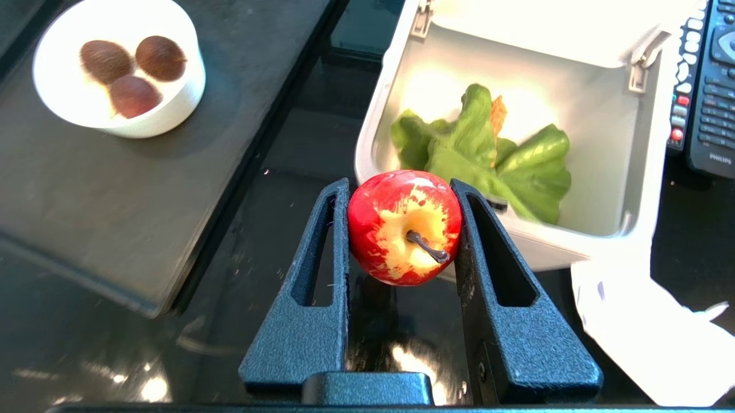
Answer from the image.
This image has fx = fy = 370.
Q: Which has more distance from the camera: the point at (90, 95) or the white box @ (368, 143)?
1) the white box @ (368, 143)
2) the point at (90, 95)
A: 2)
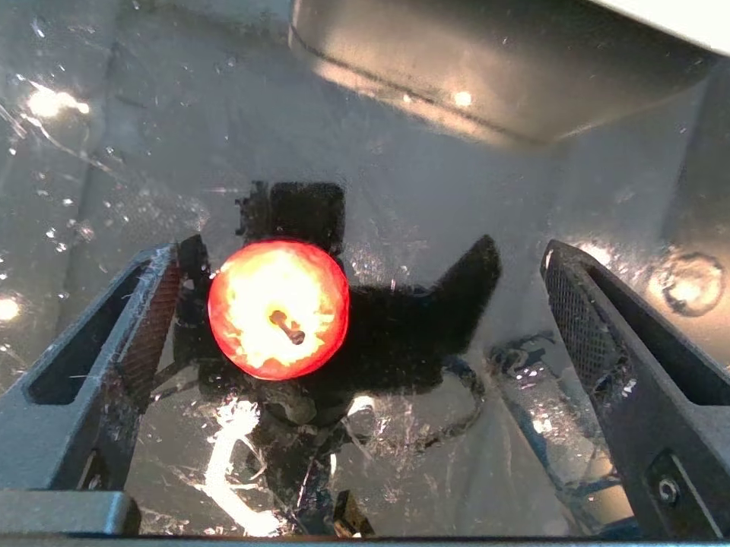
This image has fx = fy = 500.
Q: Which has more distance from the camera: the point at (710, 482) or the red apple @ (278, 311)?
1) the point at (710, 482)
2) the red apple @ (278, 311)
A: 2)
